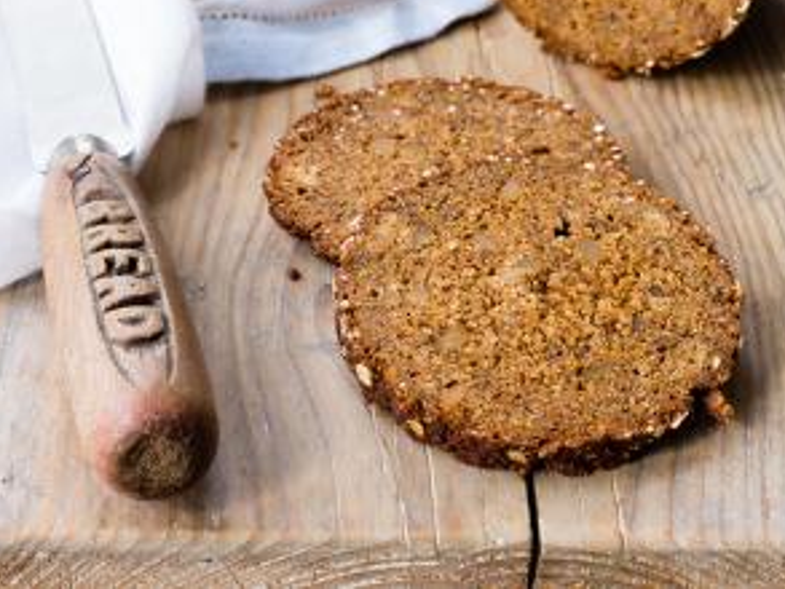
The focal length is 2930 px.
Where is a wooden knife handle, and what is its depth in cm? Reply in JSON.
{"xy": [124, 327], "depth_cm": 65.3}
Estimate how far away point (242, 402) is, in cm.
68.1
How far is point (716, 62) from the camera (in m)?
0.81
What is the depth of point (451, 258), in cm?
69.5
